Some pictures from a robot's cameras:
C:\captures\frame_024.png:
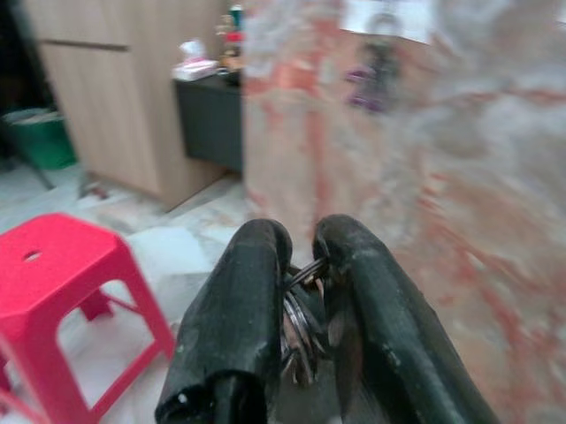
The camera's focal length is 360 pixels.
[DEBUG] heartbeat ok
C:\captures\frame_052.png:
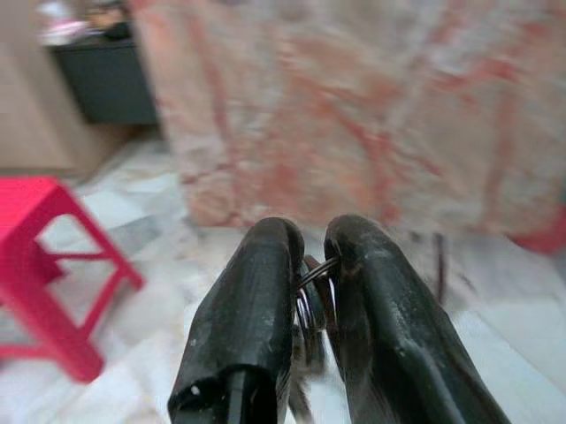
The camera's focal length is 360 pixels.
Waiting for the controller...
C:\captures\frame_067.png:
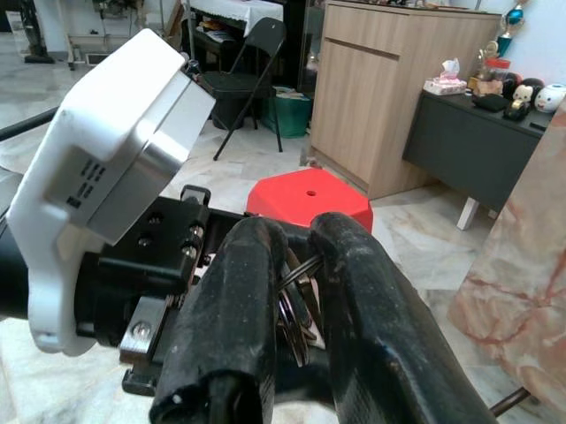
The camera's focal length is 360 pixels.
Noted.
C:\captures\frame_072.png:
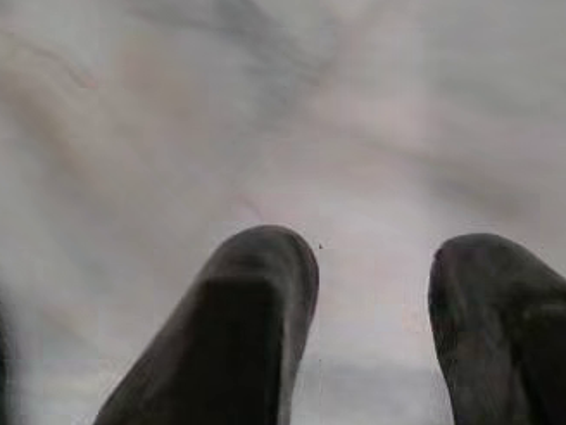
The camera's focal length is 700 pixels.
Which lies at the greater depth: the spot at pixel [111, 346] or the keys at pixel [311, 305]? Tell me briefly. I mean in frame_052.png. The spot at pixel [111, 346].
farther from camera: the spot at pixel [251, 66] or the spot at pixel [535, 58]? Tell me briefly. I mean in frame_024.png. Looks like the spot at pixel [251, 66].
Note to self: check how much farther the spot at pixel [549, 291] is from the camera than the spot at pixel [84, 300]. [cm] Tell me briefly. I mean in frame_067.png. Roughly 56.7 cm farther from the camera.
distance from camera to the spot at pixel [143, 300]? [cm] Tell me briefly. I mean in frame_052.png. Roughly 103.0 cm.
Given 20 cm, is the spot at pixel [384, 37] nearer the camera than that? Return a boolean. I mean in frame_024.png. False
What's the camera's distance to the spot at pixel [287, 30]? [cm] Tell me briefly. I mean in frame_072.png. 59.9 cm.
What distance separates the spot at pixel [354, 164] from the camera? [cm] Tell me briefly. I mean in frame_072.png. Depth: 58.5 cm.
